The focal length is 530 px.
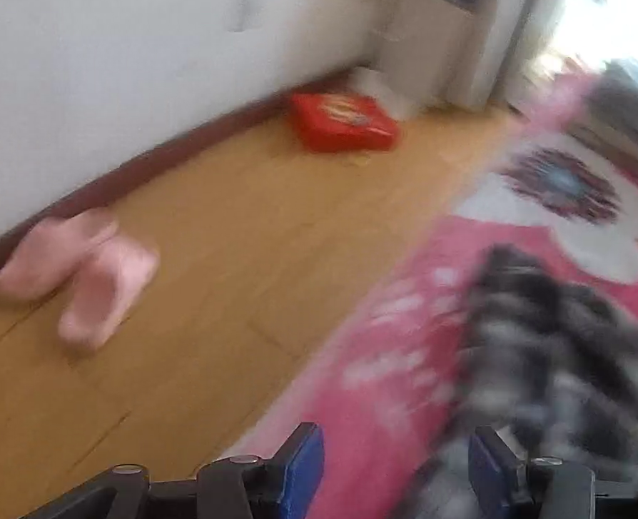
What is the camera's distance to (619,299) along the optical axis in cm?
36.6

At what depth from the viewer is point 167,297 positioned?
0.86 meters

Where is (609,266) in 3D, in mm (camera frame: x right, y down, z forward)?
(239, 2, 395)

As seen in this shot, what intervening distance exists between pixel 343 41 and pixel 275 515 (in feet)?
4.67

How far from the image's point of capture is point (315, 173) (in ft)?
3.88

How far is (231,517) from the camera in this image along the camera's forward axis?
7.7 centimetres

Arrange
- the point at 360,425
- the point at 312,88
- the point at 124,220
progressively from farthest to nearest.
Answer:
the point at 312,88 → the point at 124,220 → the point at 360,425

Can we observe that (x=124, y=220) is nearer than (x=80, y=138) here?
No

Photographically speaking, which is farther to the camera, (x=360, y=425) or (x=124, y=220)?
(x=124, y=220)

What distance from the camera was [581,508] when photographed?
7.1 centimetres

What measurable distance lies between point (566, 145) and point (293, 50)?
84.1cm

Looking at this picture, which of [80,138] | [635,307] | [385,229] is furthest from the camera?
[385,229]

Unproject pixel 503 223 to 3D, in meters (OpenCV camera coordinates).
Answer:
(0.148, -0.030, 0.413)

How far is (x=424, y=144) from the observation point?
140.2 centimetres

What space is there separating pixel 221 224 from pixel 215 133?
0.852 feet

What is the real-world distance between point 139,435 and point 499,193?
1.832 ft

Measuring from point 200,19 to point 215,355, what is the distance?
594 millimetres

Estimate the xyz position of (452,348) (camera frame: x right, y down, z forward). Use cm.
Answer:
(7.8, 5.2, 30.4)

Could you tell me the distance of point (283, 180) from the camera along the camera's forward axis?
1.14 metres

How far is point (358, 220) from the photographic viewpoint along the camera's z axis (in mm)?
1109

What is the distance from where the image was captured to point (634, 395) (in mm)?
265

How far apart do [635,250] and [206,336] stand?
2.059ft

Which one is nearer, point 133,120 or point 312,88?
point 133,120
